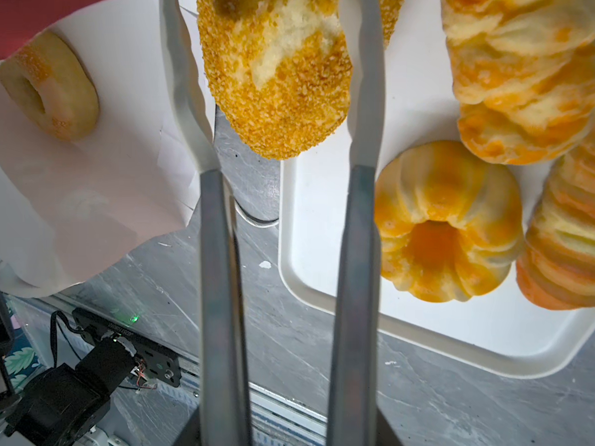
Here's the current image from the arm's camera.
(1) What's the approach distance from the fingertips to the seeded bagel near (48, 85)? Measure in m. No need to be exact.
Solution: Roughly 0.23 m ahead of the tips.
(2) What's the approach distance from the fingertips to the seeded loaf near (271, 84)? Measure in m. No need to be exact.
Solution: Roughly 0.11 m ahead of the tips.
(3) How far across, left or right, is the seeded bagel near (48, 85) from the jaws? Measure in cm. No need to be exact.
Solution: Roughly 19 cm to the left for the seeded bagel near (48, 85).
